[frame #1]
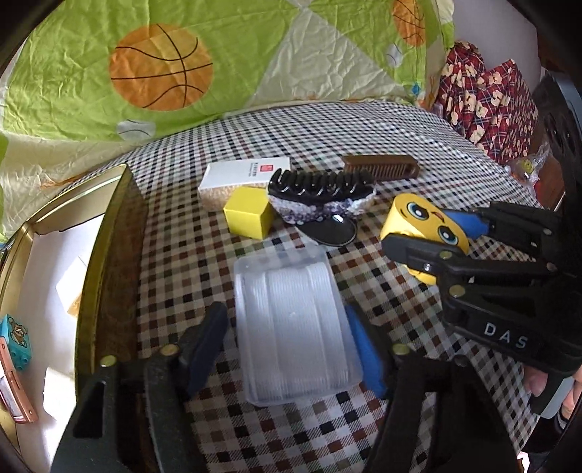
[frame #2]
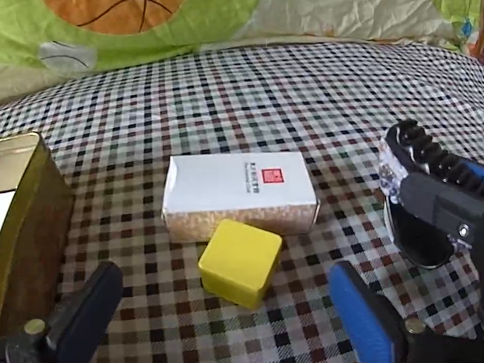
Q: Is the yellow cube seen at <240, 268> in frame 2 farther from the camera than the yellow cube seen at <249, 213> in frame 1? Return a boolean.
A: false
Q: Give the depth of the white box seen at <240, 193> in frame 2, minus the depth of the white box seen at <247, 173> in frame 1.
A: -2.6 cm
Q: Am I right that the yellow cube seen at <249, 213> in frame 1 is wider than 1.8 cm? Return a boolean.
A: true
